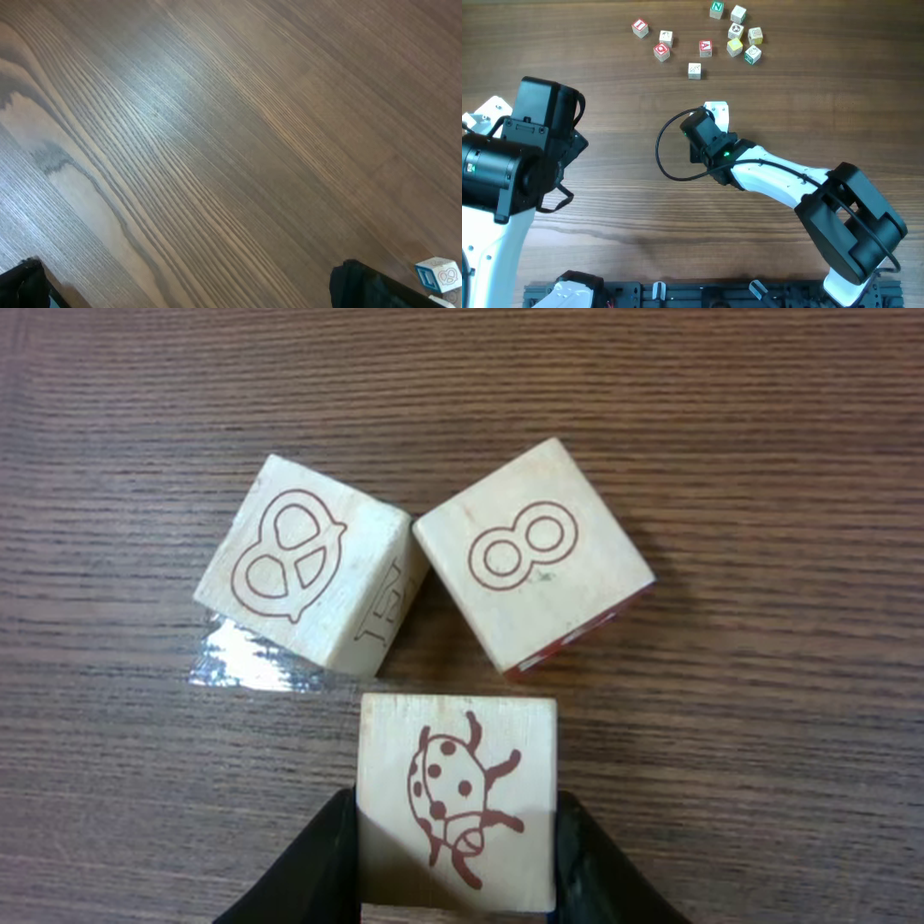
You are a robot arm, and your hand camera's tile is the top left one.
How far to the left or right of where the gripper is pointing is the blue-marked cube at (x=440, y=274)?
29.3cm right
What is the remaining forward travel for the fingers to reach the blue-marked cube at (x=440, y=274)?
19.6cm
